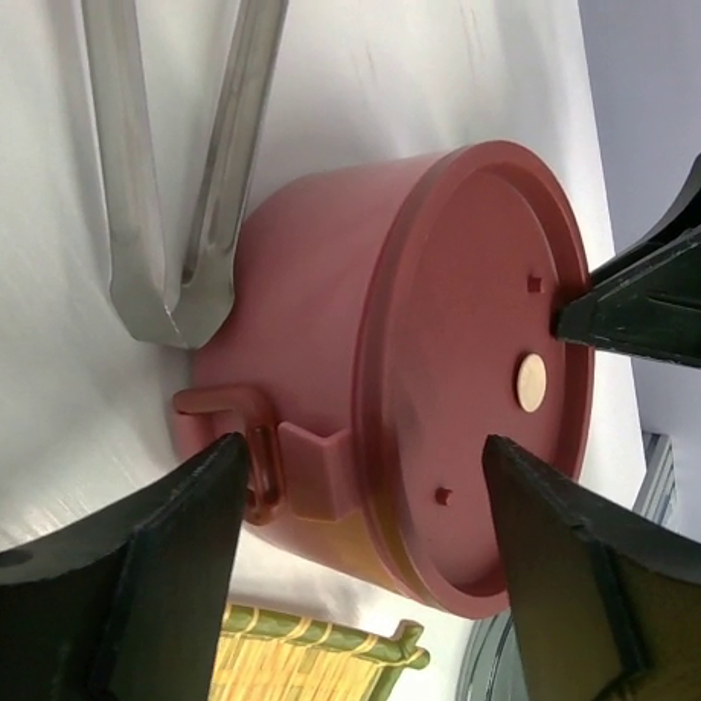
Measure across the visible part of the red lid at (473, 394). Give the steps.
Physical size: about 13.0 cm
Edge pixels: (473, 147), (473, 614)
Size in pixels = 614 - 147 = 467 px
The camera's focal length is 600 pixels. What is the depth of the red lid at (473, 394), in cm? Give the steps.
Distance = focal length * physical size / size in pixels = 600 * 13.0 / 467 = 16.7 cm
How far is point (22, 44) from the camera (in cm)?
13.1
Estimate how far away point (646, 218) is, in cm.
51.3
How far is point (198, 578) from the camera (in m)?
0.103
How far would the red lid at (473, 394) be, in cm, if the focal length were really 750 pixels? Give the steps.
Distance = focal length * physical size / size in pixels = 750 * 13.0 / 467 = 20.9 cm
